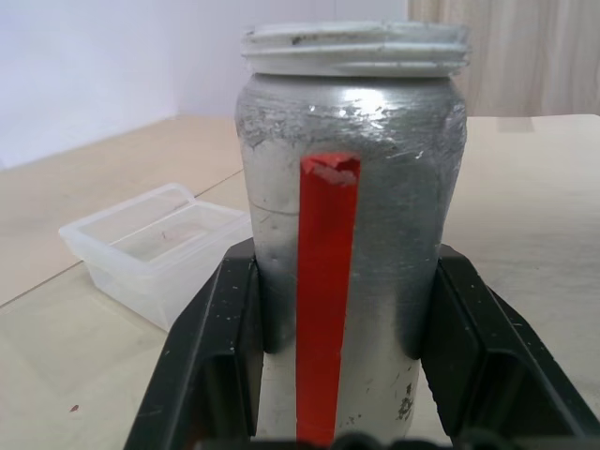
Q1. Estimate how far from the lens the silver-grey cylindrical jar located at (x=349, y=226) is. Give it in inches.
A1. 2.4 inches

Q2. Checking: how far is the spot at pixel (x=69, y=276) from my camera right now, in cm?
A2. 27.0 centimetres

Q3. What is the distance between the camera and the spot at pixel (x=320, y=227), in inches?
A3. 2.5 inches

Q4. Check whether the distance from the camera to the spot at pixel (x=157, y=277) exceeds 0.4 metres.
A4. no

